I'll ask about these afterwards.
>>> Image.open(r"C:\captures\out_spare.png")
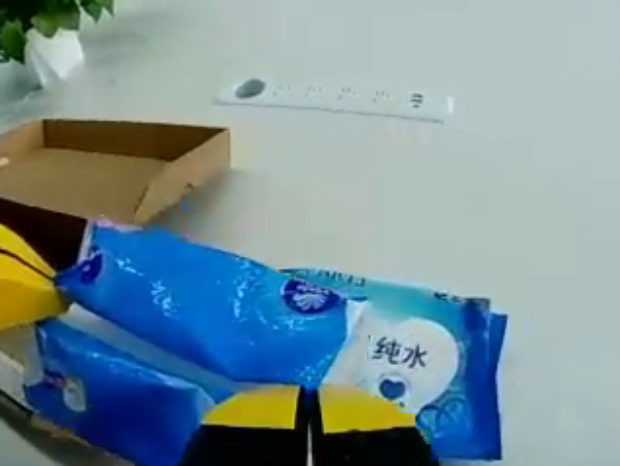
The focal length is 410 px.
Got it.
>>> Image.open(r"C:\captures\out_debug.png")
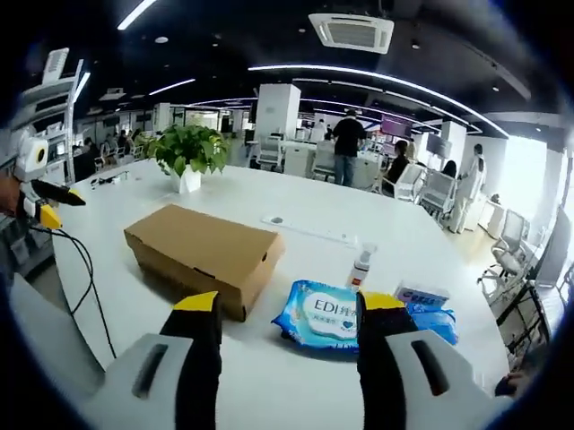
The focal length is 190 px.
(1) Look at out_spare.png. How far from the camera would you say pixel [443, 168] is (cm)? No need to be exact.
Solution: 38 cm.
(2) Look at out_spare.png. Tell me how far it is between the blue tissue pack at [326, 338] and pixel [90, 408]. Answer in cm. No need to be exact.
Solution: 9 cm.
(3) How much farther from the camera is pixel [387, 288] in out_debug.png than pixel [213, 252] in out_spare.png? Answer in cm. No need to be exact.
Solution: 21 cm.
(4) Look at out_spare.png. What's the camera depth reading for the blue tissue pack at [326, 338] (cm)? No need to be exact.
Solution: 12 cm.
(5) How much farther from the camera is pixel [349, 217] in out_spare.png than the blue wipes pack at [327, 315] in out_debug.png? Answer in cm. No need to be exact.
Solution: 11 cm.
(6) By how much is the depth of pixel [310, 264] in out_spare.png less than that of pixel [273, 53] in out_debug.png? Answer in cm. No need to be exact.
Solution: 277 cm.
